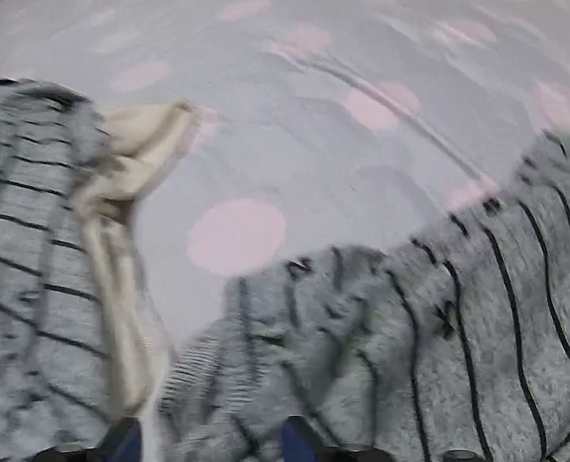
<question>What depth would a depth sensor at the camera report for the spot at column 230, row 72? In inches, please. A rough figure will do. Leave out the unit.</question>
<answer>19</answer>
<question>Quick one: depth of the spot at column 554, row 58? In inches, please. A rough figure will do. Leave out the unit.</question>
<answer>17</answer>
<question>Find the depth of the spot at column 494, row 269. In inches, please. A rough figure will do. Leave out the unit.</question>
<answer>8</answer>
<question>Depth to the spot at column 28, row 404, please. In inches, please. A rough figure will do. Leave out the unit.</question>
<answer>8</answer>
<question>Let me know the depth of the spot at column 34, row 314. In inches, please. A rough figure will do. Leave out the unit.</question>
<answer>9</answer>
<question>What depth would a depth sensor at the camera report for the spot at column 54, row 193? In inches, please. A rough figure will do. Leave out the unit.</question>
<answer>11</answer>
